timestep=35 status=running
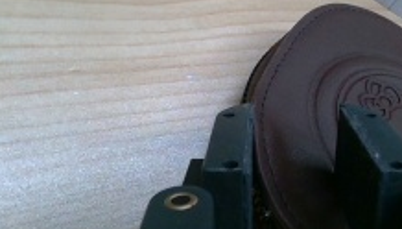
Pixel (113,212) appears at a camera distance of 11 centimetres.
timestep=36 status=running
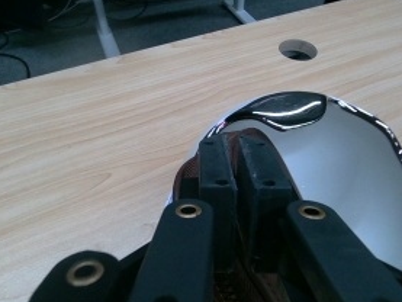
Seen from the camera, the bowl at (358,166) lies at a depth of 20 centimetres.
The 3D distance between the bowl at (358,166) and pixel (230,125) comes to 10 centimetres.
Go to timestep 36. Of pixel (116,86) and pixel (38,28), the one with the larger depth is pixel (38,28).
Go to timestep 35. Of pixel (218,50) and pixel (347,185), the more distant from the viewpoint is pixel (218,50).
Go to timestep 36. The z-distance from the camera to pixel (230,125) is 17 centimetres.
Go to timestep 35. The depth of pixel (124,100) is 13 centimetres.
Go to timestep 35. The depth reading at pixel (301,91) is 12 centimetres.
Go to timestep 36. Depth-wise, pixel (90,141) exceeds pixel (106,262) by 25 centimetres.
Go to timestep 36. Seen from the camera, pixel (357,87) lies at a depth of 36 centimetres.
